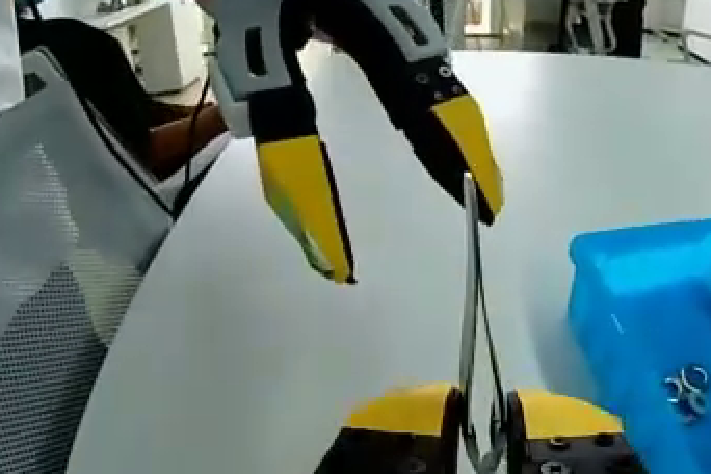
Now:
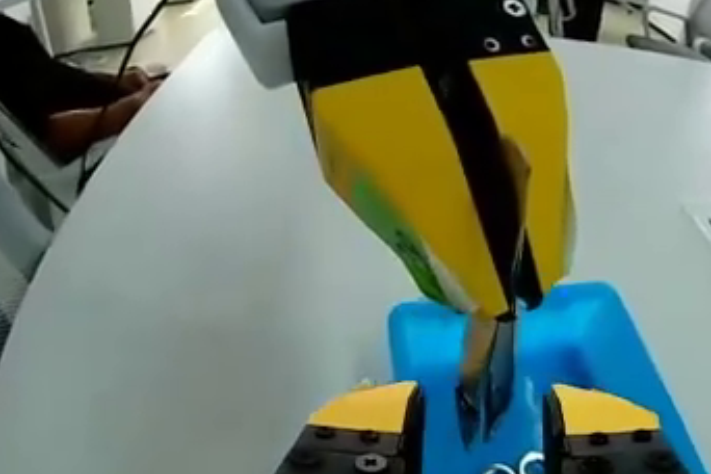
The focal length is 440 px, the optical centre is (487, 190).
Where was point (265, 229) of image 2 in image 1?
[408, 209]
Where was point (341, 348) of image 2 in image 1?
[506, 295]
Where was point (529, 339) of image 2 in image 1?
[668, 274]
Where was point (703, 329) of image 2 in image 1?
out of view
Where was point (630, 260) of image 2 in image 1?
out of view
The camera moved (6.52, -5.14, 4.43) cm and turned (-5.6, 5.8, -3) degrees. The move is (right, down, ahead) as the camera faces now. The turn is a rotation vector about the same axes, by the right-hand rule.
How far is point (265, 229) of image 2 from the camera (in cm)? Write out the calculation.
In image 1: (408, 209)
Lens distortion: too large to triangulate
Estimated depth ≈ 29.1 cm
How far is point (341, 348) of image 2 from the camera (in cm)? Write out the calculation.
In image 1: (506, 295)
Lens distortion: too large to triangulate
Estimated depth ≈ 23.2 cm
